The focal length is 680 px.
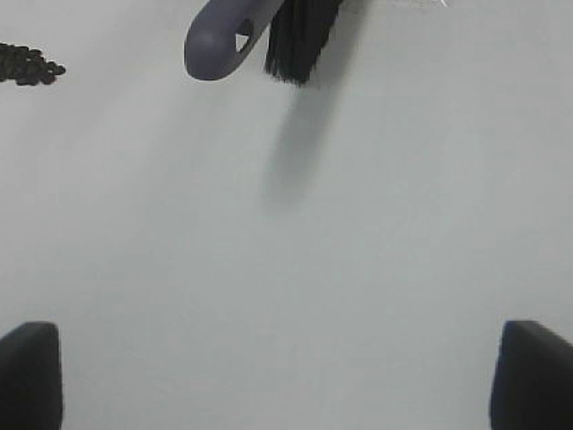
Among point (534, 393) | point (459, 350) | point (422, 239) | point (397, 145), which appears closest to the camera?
point (534, 393)

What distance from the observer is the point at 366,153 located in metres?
0.471

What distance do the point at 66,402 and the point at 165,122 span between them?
0.680 ft

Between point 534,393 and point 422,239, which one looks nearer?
point 534,393

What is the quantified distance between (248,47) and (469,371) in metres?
0.211

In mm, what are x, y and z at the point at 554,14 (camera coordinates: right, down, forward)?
(222, -166, 567)

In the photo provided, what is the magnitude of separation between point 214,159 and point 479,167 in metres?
0.180

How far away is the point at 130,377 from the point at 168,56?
10.32 inches

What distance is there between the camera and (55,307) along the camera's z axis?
39.4cm

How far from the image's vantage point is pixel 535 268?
418mm

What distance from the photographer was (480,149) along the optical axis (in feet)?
1.557

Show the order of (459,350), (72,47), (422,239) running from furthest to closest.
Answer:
(72,47) → (422,239) → (459,350)

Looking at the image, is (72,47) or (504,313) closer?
(504,313)

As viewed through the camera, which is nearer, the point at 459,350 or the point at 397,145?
the point at 459,350

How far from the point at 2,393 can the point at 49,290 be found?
0.321m

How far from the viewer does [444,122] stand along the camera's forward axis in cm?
49.0

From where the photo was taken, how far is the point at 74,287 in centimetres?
40.2

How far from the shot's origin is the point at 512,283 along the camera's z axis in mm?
411

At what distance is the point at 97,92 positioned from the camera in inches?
19.71

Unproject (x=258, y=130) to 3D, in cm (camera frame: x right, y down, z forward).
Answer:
(-2.0, -6.0, 48.2)

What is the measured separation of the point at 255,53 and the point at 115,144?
0.445 ft

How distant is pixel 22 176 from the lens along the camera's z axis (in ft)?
1.481

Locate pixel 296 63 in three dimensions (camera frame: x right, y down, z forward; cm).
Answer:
(0.8, -11.1, 49.8)
